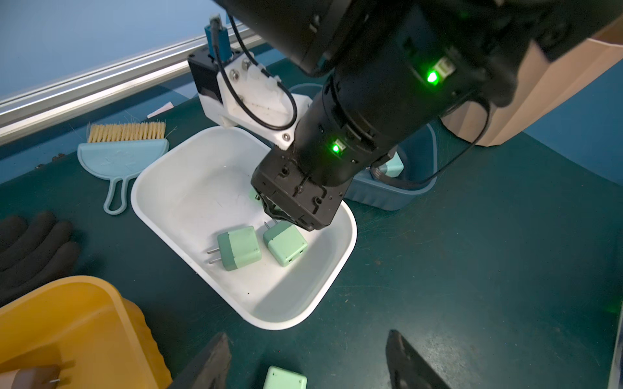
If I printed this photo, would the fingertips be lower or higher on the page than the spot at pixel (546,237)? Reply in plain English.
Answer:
The fingertips are lower in the photo.
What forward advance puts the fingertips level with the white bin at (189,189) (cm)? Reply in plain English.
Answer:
Along where the gripper points, the separation between its tips and the white bin at (189,189) is 21.9 cm.
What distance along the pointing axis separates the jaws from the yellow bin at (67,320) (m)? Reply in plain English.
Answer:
The fingertips would come level with the yellow bin at (67,320) after a forward move of 0.084 m.
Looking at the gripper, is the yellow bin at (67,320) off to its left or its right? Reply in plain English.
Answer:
In this image, the yellow bin at (67,320) sits on the gripper's left.
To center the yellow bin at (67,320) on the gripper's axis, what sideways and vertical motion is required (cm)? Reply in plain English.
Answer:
To center the yellow bin at (67,320) on the tool axis, the gripper moves 24.2 cm to the left and 10.4 cm down.
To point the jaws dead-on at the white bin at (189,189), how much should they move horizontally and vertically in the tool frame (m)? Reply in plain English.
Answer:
The in-plane displacement from the gripper axis to the white bin at (189,189) amounts to 0.165 m to the left and 0.027 m down.
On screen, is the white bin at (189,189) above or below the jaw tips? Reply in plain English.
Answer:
The white bin at (189,189) appears above the jaw tips in the photo.
